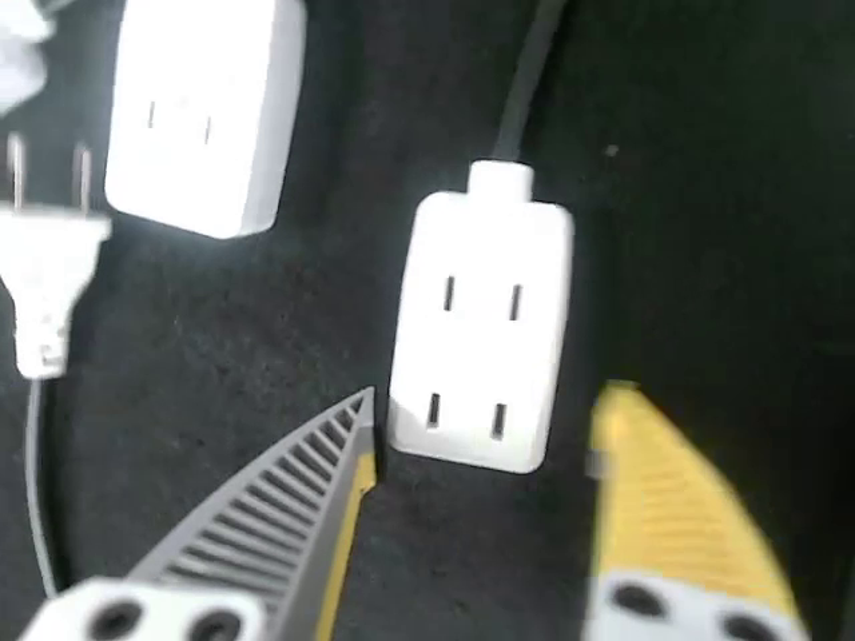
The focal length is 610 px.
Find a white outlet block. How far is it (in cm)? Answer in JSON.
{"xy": [481, 309], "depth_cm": 11.3}
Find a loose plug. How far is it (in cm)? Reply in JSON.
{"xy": [48, 267], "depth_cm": 13.3}
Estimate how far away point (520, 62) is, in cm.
12.3
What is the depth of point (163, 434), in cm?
15.0
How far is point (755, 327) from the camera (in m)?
0.121
